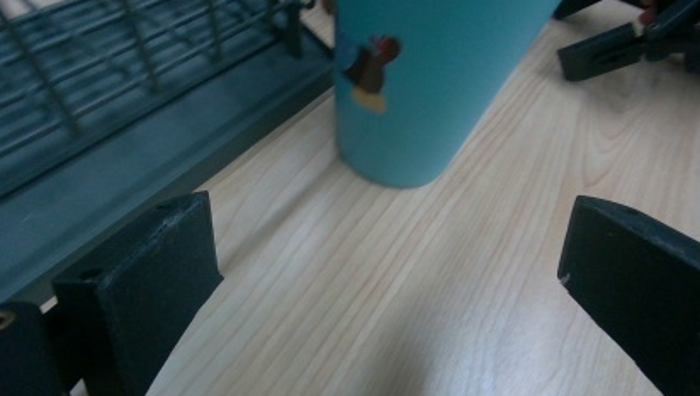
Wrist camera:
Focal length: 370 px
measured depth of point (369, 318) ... 13.6 centimeters.
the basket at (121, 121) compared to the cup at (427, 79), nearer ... The cup.
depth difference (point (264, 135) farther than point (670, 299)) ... 11.5 centimeters.
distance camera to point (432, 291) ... 14.5 centimeters.
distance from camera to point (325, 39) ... 23.5 centimeters.
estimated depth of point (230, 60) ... 17.7 centimeters.
